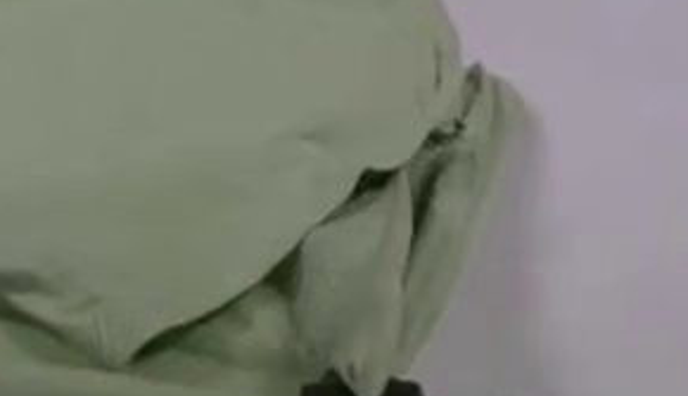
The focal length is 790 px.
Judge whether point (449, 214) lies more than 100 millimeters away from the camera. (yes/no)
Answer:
yes
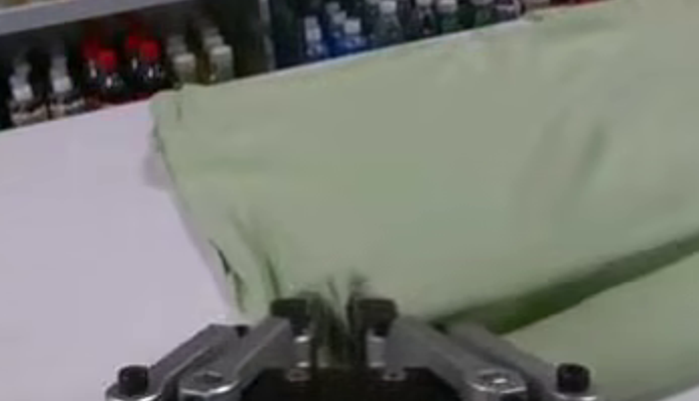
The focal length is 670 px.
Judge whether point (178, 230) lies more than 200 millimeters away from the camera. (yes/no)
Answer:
yes
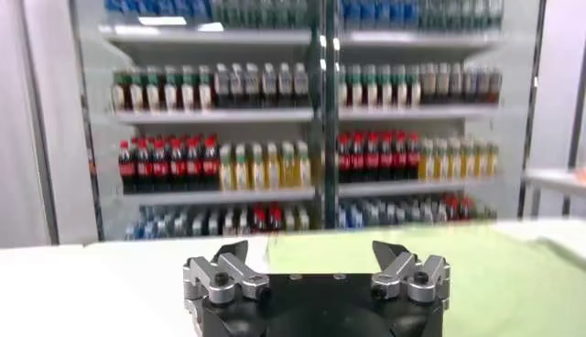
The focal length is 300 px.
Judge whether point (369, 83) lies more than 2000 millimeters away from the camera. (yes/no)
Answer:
no
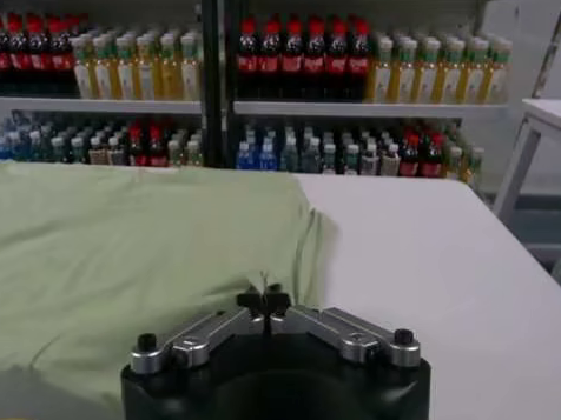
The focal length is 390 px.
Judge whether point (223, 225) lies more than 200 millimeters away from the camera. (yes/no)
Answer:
yes
